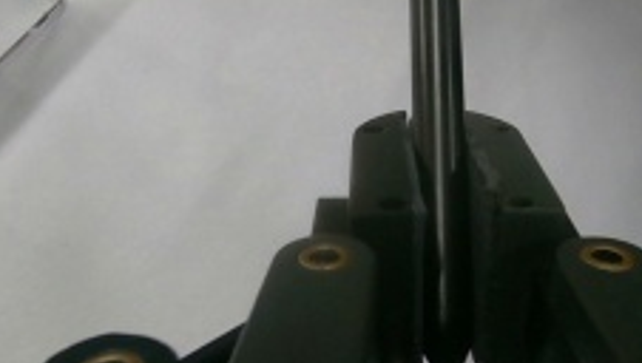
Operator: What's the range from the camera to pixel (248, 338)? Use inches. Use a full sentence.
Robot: The z-distance from the camera to pixel (248, 338) is 2.6 in.
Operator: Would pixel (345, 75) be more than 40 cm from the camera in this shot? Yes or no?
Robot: No.
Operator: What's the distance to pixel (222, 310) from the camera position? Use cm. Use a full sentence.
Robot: The z-distance from the camera to pixel (222, 310) is 18.1 cm.
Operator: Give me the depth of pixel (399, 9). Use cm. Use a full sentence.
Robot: The depth of pixel (399, 9) is 25.0 cm.
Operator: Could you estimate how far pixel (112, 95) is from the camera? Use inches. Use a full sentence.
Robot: From where the picture was taken, pixel (112, 95) is about 8.9 in away.
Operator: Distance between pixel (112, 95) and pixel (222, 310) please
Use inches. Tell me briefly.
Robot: Straight-line distance, pixel (112, 95) to pixel (222, 310): 3.6 in.
